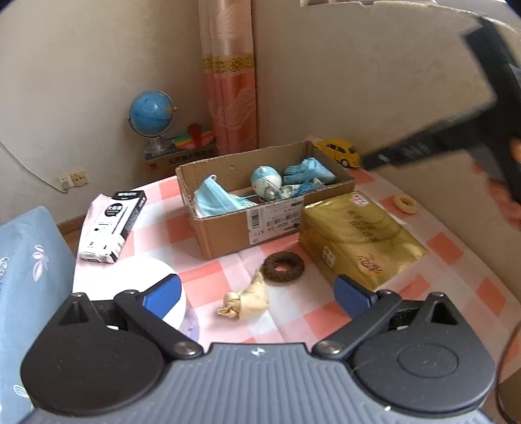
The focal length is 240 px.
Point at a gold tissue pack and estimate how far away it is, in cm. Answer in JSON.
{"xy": [348, 234], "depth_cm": 24.3}
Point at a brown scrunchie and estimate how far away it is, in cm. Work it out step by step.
Pixel: (293, 261)
Endpoints: (261, 266), (304, 266)
Size in the image = 304 - 261 = 43 px
Real size ≈ 5.0 cm
Depth = focal length × real size / size in the image = 240 × 5.0 / 43 = 27.9 cm
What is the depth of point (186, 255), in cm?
31.1
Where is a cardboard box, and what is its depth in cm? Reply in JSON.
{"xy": [228, 233], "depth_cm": 28.1}
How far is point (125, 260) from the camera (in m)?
0.31
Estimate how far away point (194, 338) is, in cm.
21.4
